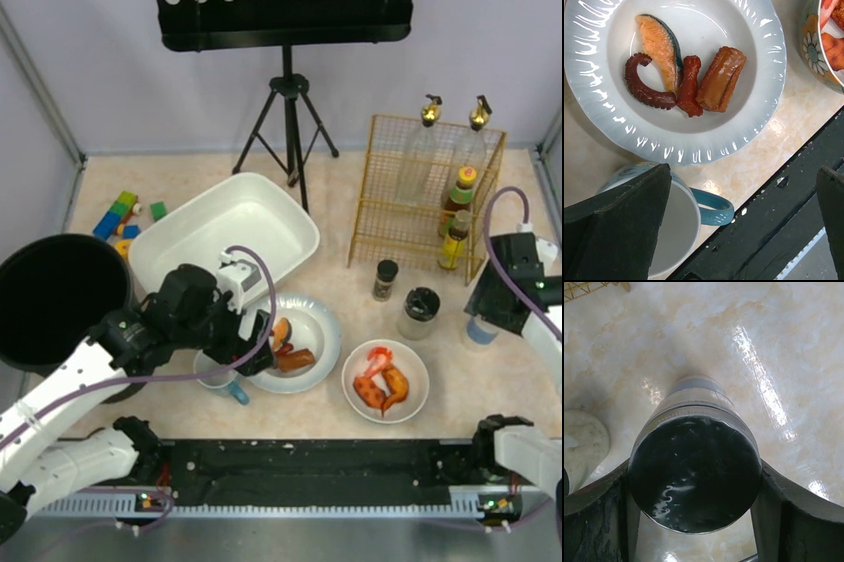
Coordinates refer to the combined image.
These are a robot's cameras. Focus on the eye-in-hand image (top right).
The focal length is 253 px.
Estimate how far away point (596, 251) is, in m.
0.075
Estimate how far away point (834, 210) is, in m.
0.119
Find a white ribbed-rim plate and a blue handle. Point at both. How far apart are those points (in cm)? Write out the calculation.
White ribbed-rim plate: at (664, 143), depth ≈ 24.6 cm
Blue handle: at (714, 206), depth ≈ 24.0 cm
Gap across the image ≈ 7.8 cm
Depth gap = 24.6 - 24.0 = 0.6 cm
Total distance = sqrt(gap across the image^2 + depth gap^2) = sqrt(7.8^2 + 0.6^2) = 7.8 cm
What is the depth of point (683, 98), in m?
0.253
